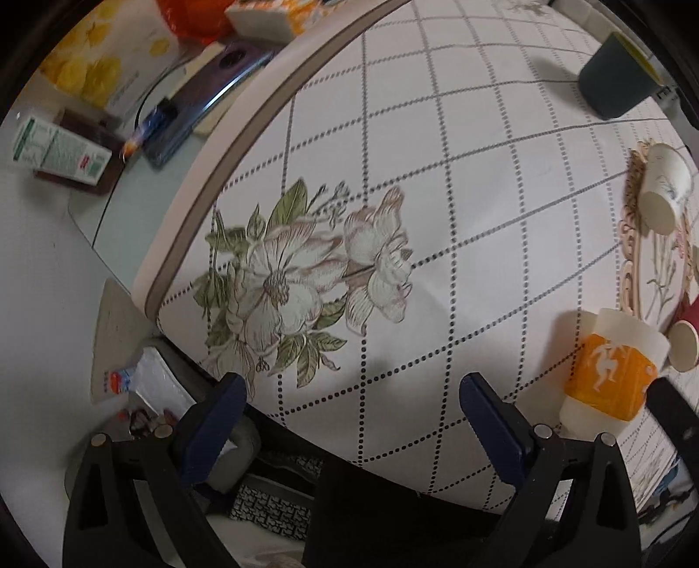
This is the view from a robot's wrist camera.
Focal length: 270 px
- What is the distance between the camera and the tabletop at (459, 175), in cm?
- The depth is 15.7 cm.
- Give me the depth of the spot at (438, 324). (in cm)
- Somewhere near 16.1 cm.
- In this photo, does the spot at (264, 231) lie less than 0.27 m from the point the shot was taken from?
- yes
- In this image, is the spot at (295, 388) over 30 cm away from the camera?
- no
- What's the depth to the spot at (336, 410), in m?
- Estimated at 0.168 m.
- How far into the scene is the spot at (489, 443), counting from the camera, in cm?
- I'd say 7.6 cm.
